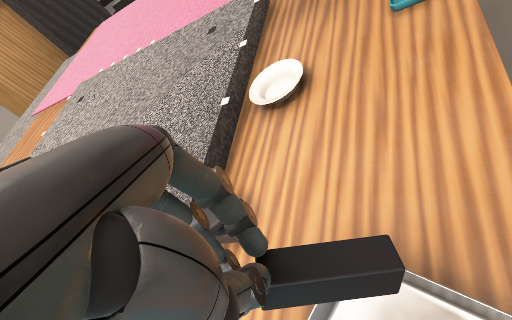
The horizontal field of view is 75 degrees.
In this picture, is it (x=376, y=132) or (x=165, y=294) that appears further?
(x=376, y=132)

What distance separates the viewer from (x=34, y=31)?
212.0cm

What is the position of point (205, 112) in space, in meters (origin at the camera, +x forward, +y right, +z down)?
(0.608, -0.092, -0.087)

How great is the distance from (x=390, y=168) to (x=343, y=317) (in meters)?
0.177

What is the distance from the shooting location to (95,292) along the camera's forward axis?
76 mm

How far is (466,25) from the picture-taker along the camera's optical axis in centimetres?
46.1

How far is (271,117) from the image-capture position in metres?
0.577

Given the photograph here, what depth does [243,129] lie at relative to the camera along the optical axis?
1.973 feet

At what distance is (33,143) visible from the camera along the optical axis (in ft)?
4.246

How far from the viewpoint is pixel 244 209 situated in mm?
199

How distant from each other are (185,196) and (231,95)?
0.224m

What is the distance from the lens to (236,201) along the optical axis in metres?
0.195

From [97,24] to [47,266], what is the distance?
107.57 inches

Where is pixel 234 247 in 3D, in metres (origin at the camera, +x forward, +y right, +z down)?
(0.453, -0.029, 0.119)

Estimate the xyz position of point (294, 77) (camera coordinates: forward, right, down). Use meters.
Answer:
(0.595, 0.069, -0.148)

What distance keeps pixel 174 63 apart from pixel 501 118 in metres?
0.698

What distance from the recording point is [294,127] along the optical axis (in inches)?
20.87

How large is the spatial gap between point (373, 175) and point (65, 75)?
1.743 meters

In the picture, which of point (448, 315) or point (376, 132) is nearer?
point (448, 315)

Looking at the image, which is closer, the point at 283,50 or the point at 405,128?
the point at 405,128

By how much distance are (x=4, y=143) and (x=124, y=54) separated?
78.9 centimetres

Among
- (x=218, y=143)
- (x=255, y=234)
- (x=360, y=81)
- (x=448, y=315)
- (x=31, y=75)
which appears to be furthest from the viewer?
(x=31, y=75)

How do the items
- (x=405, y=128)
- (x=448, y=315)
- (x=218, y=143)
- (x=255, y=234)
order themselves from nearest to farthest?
(x=255, y=234)
(x=448, y=315)
(x=405, y=128)
(x=218, y=143)
